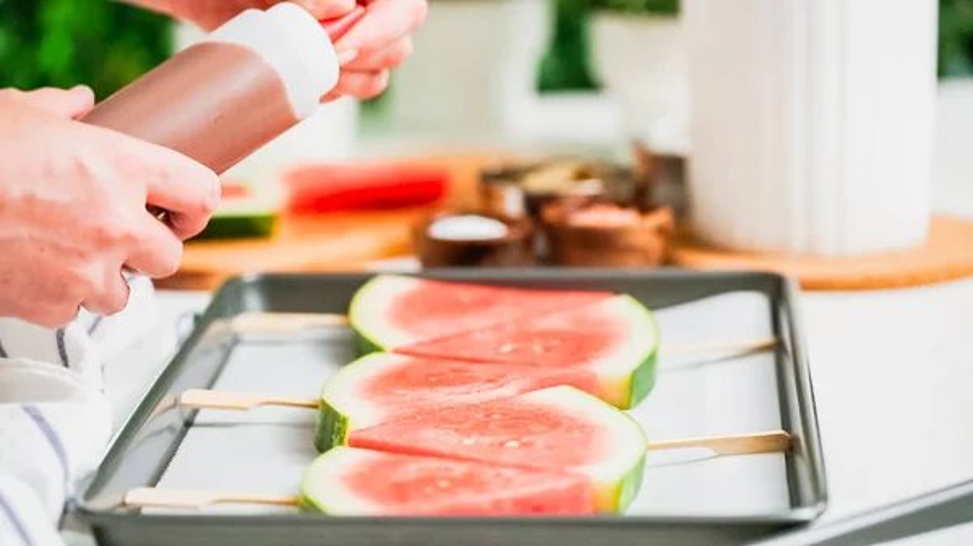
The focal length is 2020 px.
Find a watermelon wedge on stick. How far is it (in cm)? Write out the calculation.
Position in the image: (531, 439)
Edge pixels: (352, 433), (644, 449)
Size in the image = √((644 - 352)² + (449 - 433)²) = 292 px
Physical size ≈ 13.2 cm
Depth = focal length × physical size / size in the image = 2020 × 13.2 / 292 = 91.3 cm
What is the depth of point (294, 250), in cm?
133.5
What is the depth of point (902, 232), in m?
1.286
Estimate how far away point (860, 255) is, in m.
1.285
